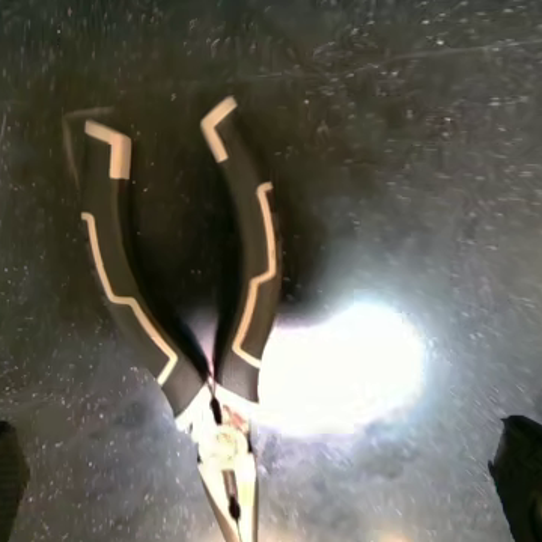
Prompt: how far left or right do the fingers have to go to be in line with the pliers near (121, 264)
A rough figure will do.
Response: Left by 4 cm

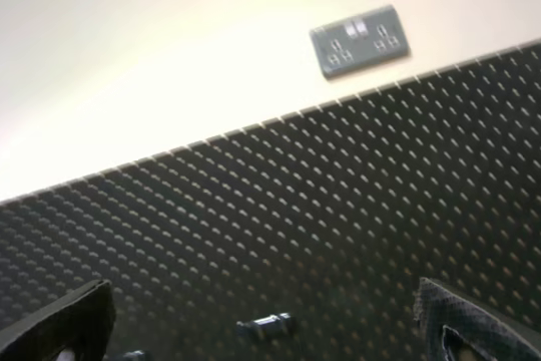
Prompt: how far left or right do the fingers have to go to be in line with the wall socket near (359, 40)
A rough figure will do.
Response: Right by 12 cm

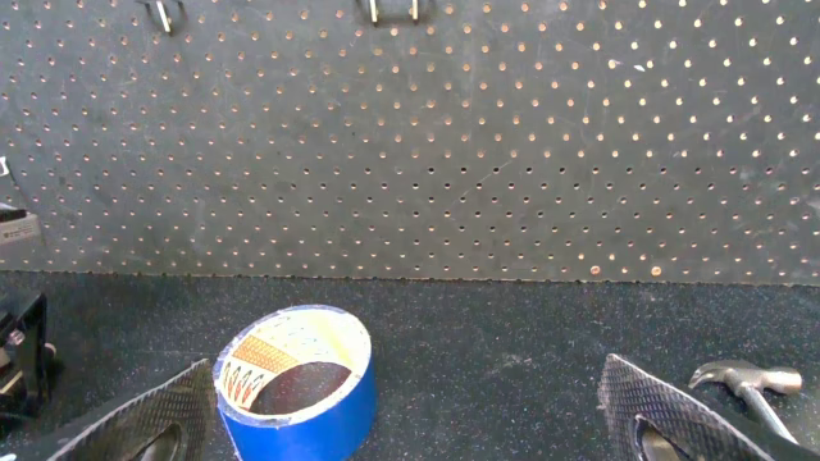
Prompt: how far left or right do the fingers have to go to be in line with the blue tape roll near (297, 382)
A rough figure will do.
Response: Left by 8 cm

